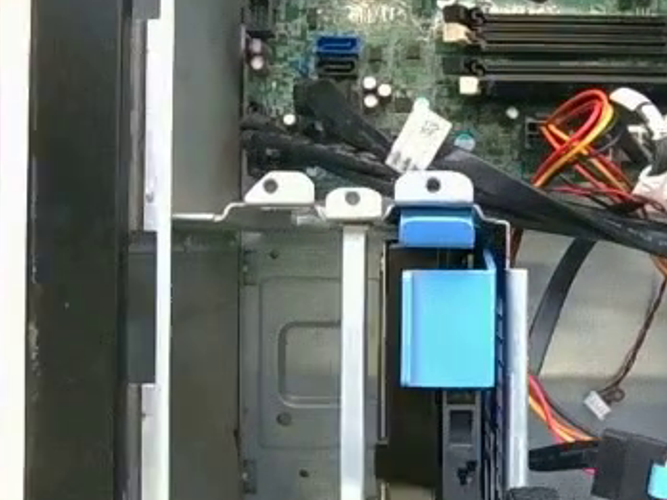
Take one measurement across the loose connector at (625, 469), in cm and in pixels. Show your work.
Real size: about 1.1 cm
Endpoints: (594, 464), (649, 474)
Size in pixels = sqrt((649 - 594)^2 + (474 - 464)^2) = 56 px
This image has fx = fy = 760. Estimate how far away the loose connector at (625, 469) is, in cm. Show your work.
Depth = focal length * real size / size in pixels = 760 * 1.1 / 56 = 14.9 cm
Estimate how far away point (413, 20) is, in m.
0.312
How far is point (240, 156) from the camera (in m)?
0.306
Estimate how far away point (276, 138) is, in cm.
26.3
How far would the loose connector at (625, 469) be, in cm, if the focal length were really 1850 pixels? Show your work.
Depth = focal length * real size / size in pixels = 1850 * 1.1 / 56 = 36.3 cm
